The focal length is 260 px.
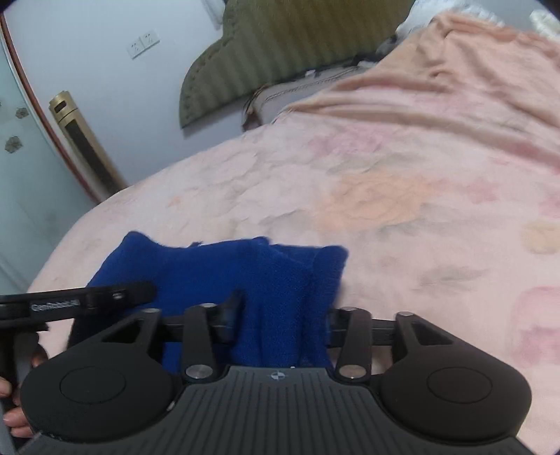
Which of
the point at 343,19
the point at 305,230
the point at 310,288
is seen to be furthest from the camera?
the point at 343,19

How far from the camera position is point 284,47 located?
103.9cm

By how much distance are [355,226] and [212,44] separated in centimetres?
126.2

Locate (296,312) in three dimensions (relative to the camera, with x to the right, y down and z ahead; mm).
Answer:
(10, 40, 131)

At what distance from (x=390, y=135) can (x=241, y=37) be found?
3.692 ft

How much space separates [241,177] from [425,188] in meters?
0.249

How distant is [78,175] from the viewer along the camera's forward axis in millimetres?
1232

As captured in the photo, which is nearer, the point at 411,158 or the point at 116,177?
the point at 411,158

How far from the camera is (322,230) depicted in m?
0.219

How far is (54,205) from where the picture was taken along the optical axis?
1.014 meters

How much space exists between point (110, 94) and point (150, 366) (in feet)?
5.011

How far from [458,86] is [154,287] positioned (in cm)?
46.1

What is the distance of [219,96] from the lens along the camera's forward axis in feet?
3.772

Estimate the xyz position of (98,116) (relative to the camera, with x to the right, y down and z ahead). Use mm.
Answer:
(-991, -657, 1090)

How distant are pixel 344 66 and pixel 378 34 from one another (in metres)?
0.377

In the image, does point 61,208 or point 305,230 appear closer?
point 305,230

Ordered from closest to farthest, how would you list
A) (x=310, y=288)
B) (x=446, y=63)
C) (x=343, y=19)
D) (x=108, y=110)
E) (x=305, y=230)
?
(x=310, y=288), (x=305, y=230), (x=446, y=63), (x=343, y=19), (x=108, y=110)

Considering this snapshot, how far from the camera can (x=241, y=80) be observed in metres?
1.117

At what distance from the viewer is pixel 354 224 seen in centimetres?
20.8

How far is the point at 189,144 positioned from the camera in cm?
129.9

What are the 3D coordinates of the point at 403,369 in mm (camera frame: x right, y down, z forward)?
(32, 34, 54)

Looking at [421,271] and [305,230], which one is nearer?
[421,271]

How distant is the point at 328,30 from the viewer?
100.0 centimetres
